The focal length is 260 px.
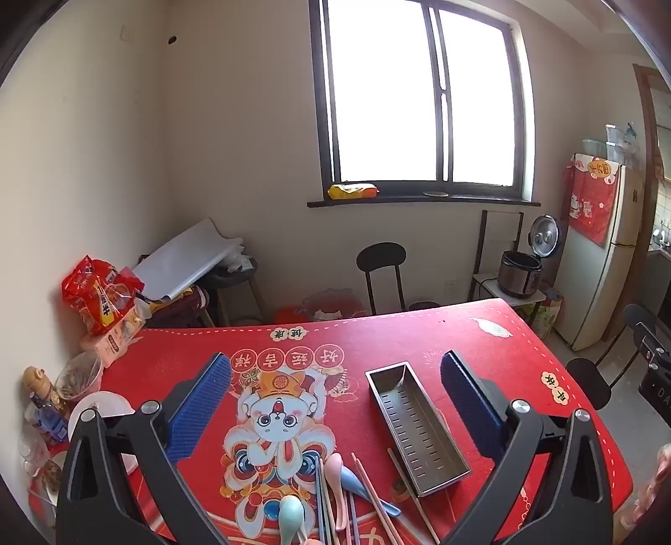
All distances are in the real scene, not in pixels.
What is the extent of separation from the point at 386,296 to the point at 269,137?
3.681 ft

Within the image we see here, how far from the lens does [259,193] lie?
1.247m

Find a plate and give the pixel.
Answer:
(101, 409)

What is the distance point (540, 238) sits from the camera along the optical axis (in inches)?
48.90

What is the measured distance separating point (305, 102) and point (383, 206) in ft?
2.241

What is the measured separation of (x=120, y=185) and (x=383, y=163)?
1351 millimetres

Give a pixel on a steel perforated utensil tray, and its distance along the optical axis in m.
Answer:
(417, 428), 0.416 m

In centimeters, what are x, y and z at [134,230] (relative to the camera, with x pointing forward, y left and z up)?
(89.8, 89.7, 21.7)

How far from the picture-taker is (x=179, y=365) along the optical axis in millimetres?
586

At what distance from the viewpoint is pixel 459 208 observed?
52.78 inches

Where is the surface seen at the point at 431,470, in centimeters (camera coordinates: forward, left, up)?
(33.0, -16.9, -33.0)

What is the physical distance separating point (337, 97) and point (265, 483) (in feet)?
5.125

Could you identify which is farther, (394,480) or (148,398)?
(148,398)

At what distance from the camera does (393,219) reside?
1351 millimetres

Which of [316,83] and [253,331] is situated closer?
[253,331]

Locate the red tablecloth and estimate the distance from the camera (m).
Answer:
(495, 348), 0.567 m

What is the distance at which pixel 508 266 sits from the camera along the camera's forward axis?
1.221 meters

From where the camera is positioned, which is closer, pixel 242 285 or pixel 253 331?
pixel 253 331

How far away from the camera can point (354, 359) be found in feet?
1.971

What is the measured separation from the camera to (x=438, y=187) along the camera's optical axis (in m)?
1.411
